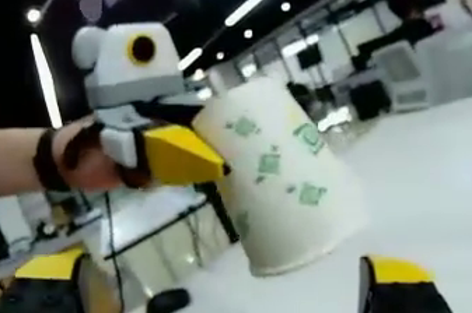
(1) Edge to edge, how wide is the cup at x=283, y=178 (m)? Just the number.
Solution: 0.054
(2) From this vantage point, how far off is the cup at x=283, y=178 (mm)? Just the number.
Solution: 120
